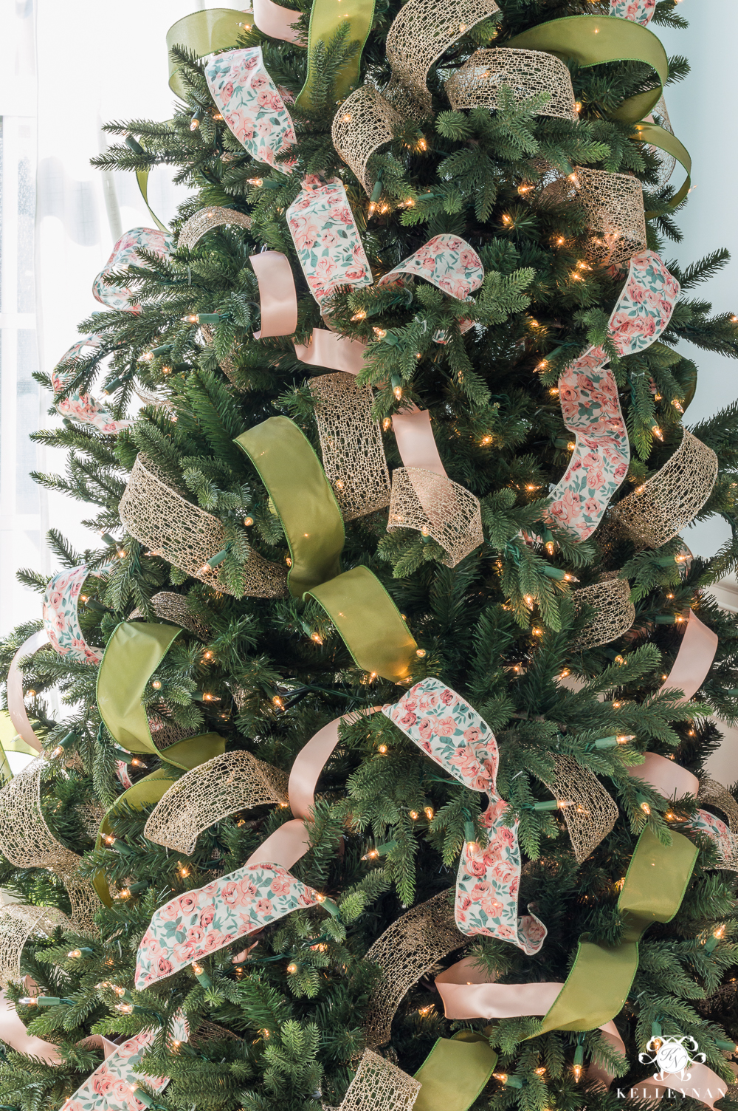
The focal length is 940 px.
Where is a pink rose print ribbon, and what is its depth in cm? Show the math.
Pixel: (604, 400)
Edge pixels: (568, 531), (652, 251)
Size in the image = √((652 - 568)² + (531 - 251)²) = 292 px
True size ≈ 29.4 cm
Distance = focal length · true size / size in the image = 940 · 29.4 / 292 = 94.6 cm
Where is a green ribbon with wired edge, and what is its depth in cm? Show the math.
Pixel: (132, 719)
Edge pixels: (110, 903), (139, 621)
Size in the image = √((139 - 110)² + (903 - 621)²) = 283 px
True size ≈ 27.8 cm
Distance = focal length · true size / size in the image = 940 · 27.8 / 283 = 92.3 cm
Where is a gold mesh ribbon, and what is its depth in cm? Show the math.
Pixel: (187, 535)
Edge pixels: (125, 488), (281, 597)
Size in the image = √((281 - 125)² + (597 - 488)²) = 190 px
True size ≈ 18.2 cm
Distance = focal length · true size / size in the image = 940 · 18.2 / 190 = 90.0 cm
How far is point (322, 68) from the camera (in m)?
0.921
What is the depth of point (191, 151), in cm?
109.3
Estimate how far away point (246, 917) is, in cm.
84.6
